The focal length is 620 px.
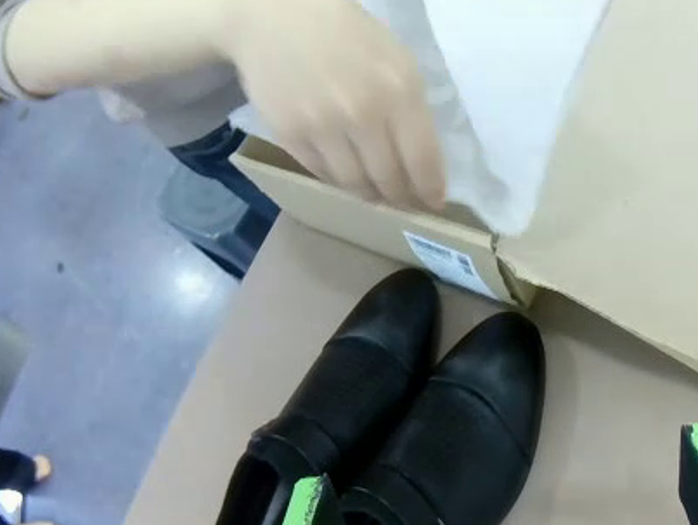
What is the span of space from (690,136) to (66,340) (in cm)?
196.4

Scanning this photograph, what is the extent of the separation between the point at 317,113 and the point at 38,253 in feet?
7.140

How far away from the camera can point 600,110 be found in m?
0.354

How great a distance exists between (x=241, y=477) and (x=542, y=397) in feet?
0.679

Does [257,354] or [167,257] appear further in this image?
[167,257]

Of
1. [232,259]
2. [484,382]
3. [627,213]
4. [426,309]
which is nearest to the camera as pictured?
[627,213]

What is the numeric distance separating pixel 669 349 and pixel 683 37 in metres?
0.221

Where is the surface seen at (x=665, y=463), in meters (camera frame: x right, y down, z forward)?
(0.205, 0.129, 0.356)

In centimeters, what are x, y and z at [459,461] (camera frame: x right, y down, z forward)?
(6.7, 12.2, 36.6)

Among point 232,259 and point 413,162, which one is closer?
point 413,162

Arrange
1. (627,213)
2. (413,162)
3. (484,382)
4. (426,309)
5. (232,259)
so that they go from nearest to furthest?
1. (413,162)
2. (627,213)
3. (484,382)
4. (426,309)
5. (232,259)

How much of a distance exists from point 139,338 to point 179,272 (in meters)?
0.227

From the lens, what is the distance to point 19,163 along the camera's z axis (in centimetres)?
243.2

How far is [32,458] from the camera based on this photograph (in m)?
1.783

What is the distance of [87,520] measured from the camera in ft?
5.357

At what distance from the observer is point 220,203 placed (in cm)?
127.5

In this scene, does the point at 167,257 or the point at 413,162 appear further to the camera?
the point at 167,257

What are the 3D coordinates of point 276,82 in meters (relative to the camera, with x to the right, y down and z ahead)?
(-0.036, -0.086, 0.291)

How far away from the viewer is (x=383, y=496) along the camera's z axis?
0.341m

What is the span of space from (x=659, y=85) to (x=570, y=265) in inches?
5.71

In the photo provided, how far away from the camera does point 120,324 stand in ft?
6.033

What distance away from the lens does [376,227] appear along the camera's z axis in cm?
42.3

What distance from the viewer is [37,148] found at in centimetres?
241.0
